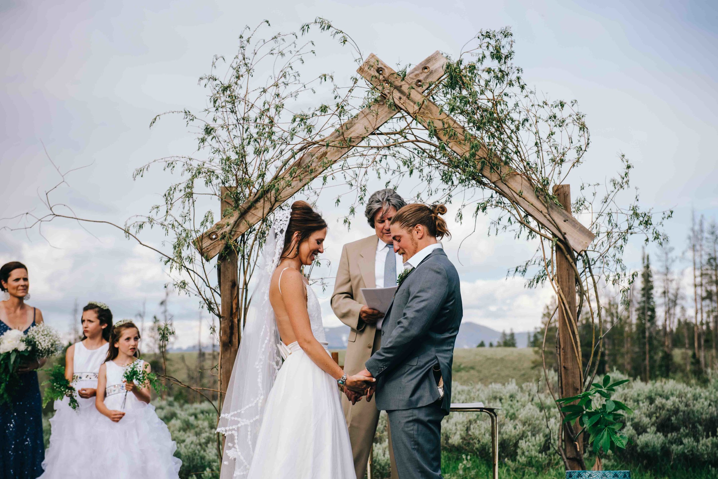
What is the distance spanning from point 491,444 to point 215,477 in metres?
3.44

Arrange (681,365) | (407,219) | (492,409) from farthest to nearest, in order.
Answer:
(681,365), (492,409), (407,219)

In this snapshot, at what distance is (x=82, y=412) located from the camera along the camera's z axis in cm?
468

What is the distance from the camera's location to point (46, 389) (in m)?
4.44

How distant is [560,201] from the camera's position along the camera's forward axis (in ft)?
15.5

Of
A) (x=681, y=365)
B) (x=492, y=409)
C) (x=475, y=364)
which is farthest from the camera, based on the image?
(x=681, y=365)

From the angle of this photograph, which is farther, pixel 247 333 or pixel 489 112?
pixel 489 112

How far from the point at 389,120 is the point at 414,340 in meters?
2.28

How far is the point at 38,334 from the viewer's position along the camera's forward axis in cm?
453

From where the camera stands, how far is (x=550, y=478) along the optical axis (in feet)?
21.5

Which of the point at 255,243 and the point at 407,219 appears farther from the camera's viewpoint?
the point at 255,243

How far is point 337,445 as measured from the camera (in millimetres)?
3064

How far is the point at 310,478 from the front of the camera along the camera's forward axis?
2.92m

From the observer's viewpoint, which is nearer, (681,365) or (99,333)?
(99,333)

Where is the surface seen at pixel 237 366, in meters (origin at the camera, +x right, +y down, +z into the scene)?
(-0.74, 0.77, 3.46)

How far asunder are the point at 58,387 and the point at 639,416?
23.9 ft

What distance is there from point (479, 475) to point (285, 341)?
4627mm

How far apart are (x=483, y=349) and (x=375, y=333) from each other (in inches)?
453

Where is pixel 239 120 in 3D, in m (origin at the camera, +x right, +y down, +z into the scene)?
(-1.03, -1.02, 4.86)

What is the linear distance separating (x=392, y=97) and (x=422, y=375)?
2.41m

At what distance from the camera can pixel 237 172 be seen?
475 cm

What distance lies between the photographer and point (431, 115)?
15.0ft

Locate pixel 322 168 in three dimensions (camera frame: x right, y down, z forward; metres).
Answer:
(-0.29, -0.58, 4.58)
